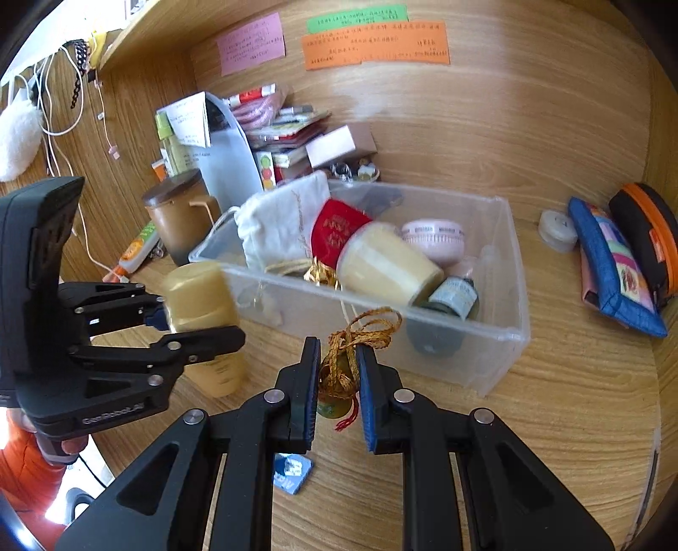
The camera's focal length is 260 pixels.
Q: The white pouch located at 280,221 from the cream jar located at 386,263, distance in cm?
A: 11.8 centimeters
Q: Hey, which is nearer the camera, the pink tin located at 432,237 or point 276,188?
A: the pink tin located at 432,237
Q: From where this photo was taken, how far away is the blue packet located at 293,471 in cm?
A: 13.4 centimeters
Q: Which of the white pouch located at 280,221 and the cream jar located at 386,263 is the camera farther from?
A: the white pouch
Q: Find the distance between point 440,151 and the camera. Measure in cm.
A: 31.1 centimeters
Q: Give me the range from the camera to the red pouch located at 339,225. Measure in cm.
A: 24.6 centimeters
